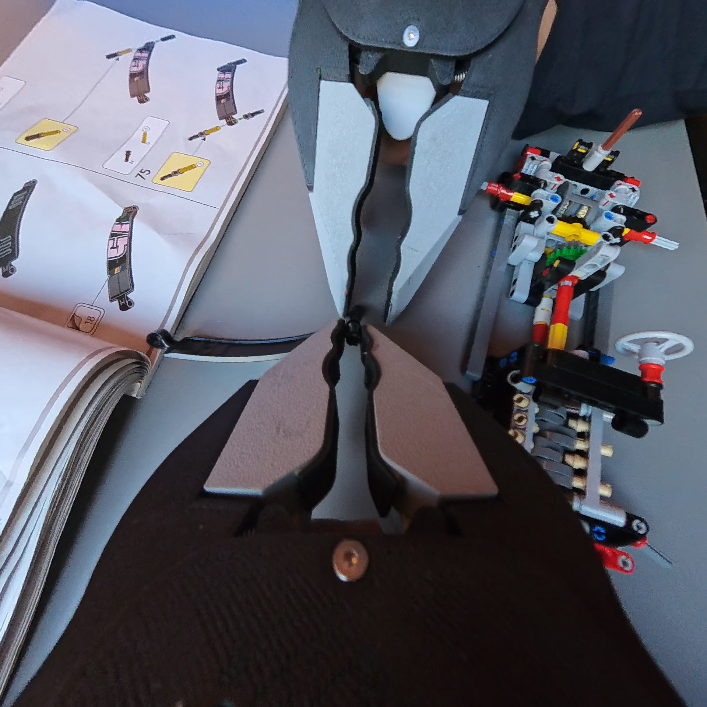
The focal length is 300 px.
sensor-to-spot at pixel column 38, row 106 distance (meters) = 0.20
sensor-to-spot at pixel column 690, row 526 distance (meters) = 0.15
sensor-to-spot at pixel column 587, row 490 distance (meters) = 0.12
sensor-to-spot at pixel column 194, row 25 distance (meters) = 0.24
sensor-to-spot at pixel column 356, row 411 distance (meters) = 0.16
